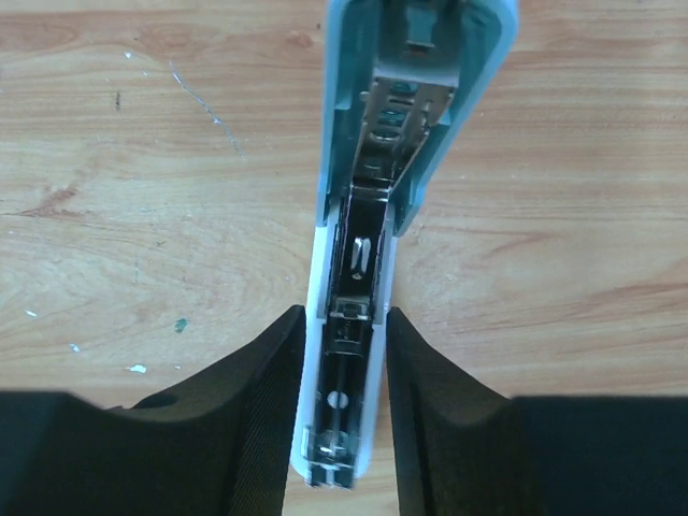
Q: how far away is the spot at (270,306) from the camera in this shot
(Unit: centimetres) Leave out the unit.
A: 18.2
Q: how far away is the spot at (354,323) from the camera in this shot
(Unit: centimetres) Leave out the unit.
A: 14.3
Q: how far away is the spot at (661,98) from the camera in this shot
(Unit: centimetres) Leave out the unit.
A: 16.7
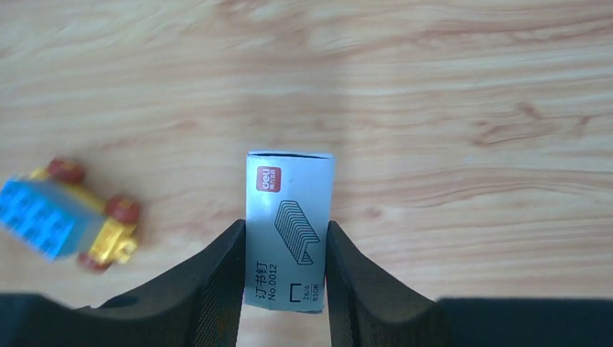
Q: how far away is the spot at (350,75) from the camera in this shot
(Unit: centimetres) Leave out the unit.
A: 32.4
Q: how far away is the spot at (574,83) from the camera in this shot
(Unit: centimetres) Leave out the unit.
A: 30.1
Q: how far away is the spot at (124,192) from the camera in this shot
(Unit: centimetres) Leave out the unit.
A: 34.6
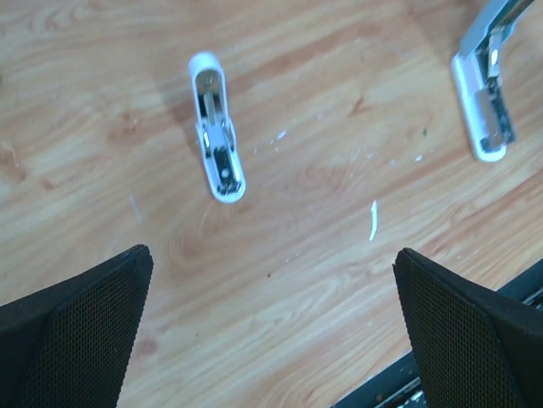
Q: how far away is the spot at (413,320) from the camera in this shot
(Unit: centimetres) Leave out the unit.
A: 12.9
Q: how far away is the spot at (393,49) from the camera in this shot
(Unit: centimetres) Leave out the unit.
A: 37.4
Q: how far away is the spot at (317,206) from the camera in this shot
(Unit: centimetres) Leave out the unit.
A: 34.3
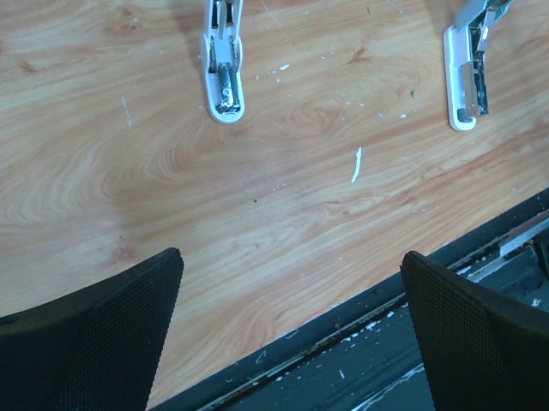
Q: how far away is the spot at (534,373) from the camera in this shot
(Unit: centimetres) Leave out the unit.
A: 6.5
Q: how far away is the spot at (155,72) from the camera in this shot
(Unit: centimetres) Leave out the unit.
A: 28.2
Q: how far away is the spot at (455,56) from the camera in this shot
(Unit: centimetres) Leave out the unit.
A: 35.8
